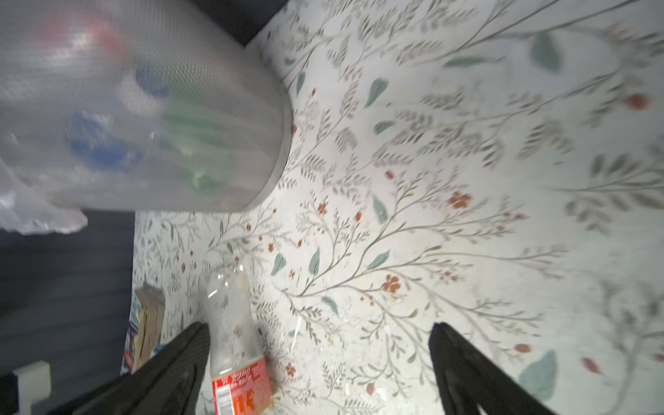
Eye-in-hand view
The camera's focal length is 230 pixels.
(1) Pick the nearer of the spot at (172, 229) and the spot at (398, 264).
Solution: The spot at (398, 264).
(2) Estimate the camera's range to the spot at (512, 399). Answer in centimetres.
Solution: ~5.8 centimetres.
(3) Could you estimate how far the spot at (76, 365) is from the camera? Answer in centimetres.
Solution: ~54.8 centimetres.
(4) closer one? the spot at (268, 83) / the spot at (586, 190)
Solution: The spot at (586, 190).
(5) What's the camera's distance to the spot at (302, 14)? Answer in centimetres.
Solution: ~32.8 centimetres.
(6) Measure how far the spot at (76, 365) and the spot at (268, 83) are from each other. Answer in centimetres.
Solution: ~75.8 centimetres.
